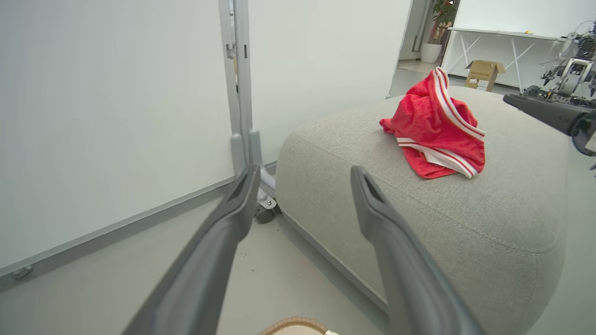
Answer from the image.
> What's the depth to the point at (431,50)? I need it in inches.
The camera is 167.2 inches from the point at (431,50).
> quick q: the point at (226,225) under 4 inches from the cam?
Yes.
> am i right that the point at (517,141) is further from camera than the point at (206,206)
No.
